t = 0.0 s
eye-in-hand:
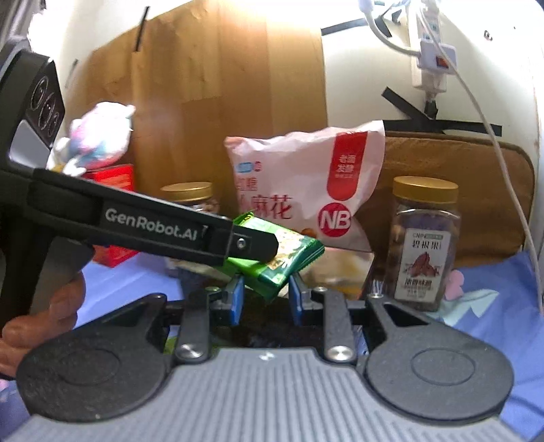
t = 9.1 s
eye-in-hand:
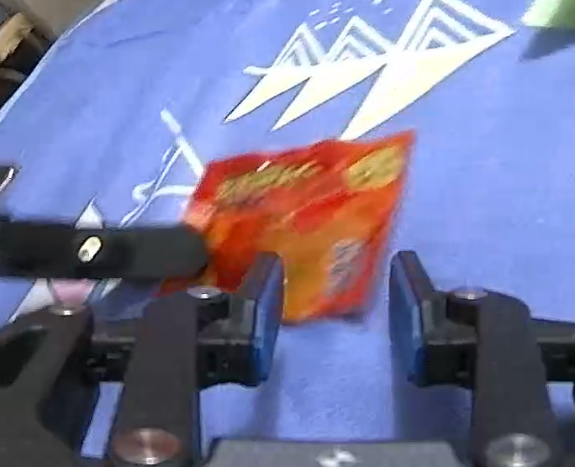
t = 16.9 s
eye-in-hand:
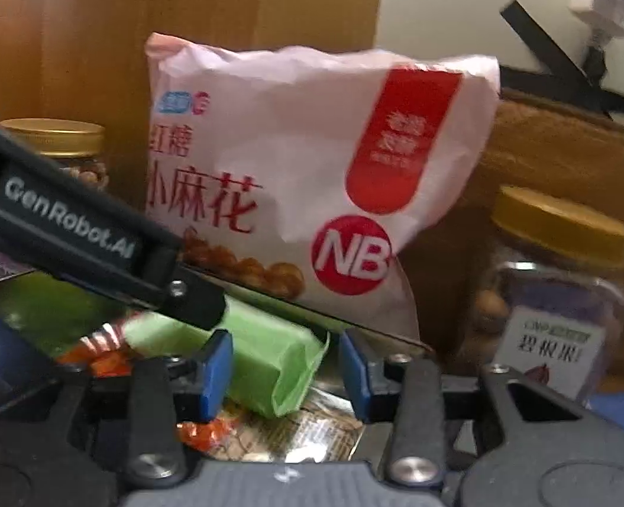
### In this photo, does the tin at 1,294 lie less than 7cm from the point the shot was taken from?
no

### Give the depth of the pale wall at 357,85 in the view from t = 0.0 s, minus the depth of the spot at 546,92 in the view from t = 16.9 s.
6cm

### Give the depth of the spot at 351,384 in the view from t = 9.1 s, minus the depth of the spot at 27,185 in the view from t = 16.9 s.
8cm

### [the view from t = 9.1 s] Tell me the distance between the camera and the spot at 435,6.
25cm

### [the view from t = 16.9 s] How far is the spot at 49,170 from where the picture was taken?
8cm

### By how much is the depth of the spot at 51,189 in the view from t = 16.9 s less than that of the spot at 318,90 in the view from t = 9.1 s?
18cm

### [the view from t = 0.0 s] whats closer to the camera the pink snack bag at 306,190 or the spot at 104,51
the pink snack bag at 306,190

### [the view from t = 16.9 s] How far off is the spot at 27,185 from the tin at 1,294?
14cm

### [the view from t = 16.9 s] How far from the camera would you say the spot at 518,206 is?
21cm

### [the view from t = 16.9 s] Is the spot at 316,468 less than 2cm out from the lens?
no

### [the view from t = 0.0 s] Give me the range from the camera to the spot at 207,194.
40cm

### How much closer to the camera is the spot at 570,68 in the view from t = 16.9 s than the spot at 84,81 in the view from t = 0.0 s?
24cm

